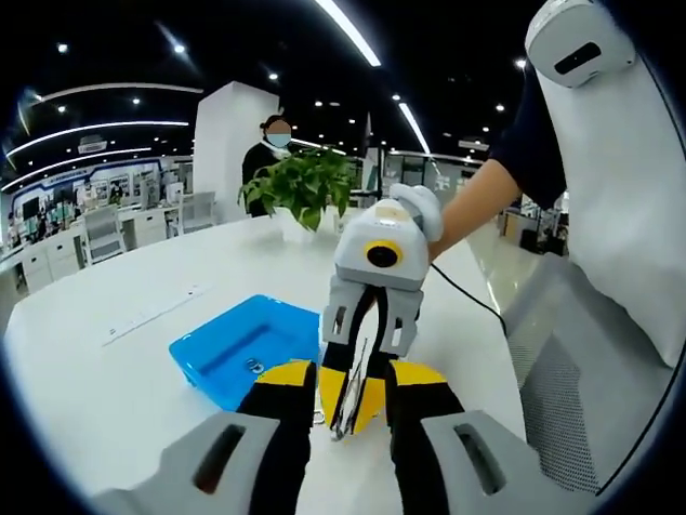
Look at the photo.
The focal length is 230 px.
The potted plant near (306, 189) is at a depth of two feet.
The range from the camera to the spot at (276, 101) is ten feet.
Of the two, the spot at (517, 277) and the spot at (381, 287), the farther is the spot at (517, 277).
